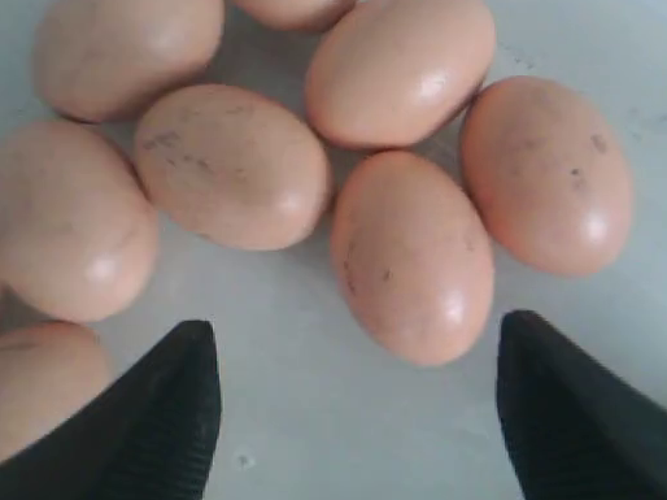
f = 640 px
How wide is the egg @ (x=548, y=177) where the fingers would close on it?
My estimate is 4.2 centimeters.

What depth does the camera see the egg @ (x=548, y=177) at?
Its depth is about 16.8 centimeters.

